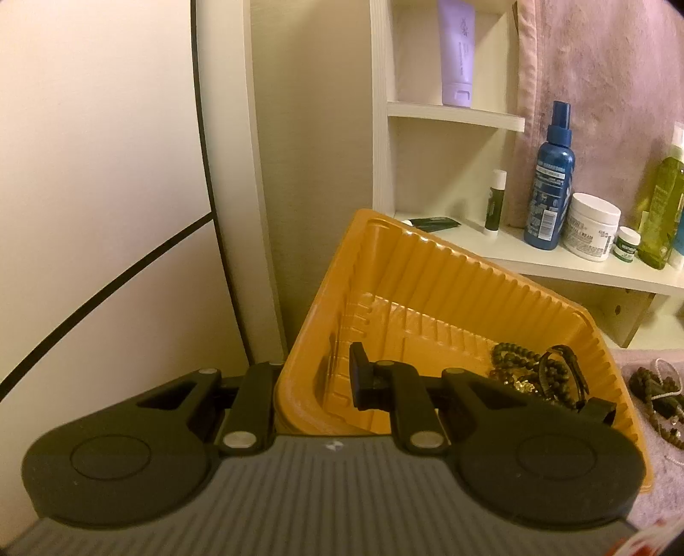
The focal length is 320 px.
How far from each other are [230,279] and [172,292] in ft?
0.39

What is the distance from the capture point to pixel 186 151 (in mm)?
324

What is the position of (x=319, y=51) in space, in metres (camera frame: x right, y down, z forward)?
(-0.020, -0.262, 0.309)

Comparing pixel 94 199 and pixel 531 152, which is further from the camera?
pixel 531 152

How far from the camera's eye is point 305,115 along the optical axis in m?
0.35

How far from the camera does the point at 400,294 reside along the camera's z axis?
277 millimetres

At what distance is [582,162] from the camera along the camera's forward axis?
0.26 metres

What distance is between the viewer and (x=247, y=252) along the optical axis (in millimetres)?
420

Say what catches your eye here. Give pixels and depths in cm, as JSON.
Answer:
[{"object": "spray bottle", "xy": [551, 180], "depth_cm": 25.5}, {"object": "tray", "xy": [431, 273], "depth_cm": 27.1}]

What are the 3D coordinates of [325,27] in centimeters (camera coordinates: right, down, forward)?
(-1.3, -28.9, 29.0)

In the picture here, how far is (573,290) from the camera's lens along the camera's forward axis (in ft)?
1.15

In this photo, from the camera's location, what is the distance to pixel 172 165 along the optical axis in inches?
12.06

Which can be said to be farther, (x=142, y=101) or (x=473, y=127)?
(x=473, y=127)

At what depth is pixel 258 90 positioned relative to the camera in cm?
34.2

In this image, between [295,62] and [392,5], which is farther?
[295,62]

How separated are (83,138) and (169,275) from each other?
0.619 ft

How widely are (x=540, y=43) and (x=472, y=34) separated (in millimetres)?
91

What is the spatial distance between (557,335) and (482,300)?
0.342 feet
